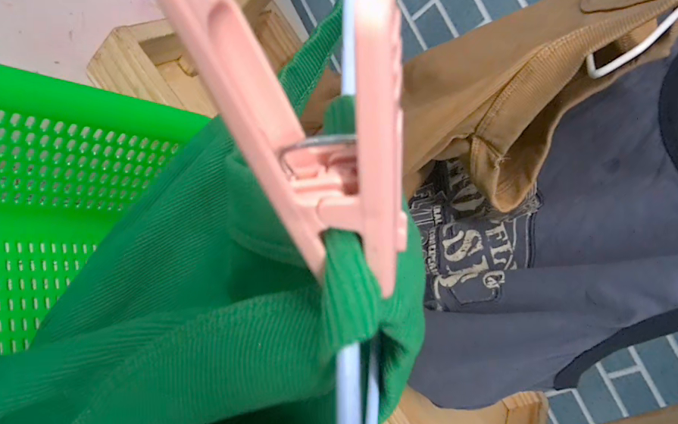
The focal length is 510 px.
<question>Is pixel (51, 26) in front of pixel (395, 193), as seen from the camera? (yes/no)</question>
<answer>No</answer>
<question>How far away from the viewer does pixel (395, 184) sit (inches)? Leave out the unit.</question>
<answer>2.9</answer>
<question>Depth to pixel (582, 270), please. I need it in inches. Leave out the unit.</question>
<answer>14.2</answer>
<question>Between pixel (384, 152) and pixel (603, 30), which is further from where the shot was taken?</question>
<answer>pixel (603, 30)</answer>
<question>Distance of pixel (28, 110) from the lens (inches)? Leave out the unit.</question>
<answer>10.7</answer>
